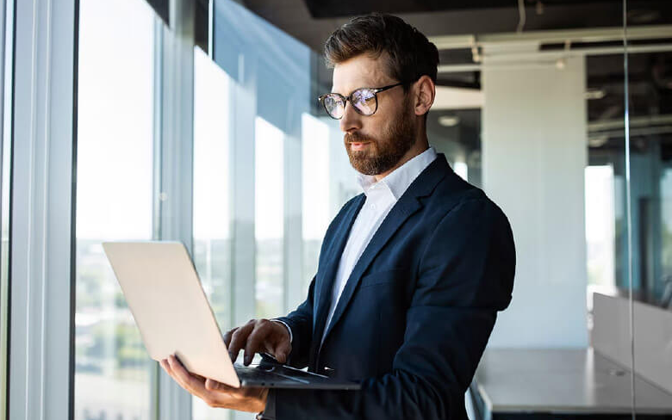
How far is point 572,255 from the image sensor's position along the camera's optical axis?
461 centimetres

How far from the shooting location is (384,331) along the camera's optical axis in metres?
1.32

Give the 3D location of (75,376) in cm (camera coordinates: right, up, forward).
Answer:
(-85, -55, 216)

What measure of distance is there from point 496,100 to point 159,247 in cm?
414

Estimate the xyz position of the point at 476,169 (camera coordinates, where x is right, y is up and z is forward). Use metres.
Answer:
(1.00, 0.28, 4.69)

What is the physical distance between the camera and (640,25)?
366 cm

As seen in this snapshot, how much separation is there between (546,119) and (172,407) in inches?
126

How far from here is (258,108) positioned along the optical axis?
3.45 metres

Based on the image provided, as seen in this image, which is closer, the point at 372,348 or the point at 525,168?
the point at 372,348

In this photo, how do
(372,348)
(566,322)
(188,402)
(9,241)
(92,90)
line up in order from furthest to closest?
(566,322) → (188,402) → (92,90) → (9,241) → (372,348)

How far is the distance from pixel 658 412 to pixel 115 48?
9.50ft

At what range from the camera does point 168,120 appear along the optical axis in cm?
306

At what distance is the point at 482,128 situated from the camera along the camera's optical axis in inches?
187

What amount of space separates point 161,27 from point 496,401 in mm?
2360

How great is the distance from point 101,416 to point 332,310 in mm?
1375

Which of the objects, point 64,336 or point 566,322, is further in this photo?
point 566,322

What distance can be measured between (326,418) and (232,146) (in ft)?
7.69

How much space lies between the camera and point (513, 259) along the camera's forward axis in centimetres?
129

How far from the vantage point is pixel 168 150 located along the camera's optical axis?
3.04m

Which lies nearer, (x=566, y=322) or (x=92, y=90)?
(x=92, y=90)

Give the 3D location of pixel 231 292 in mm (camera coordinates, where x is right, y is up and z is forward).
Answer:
(-532, -418, 3353)

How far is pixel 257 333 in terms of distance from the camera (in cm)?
144

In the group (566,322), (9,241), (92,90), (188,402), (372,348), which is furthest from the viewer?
(566,322)
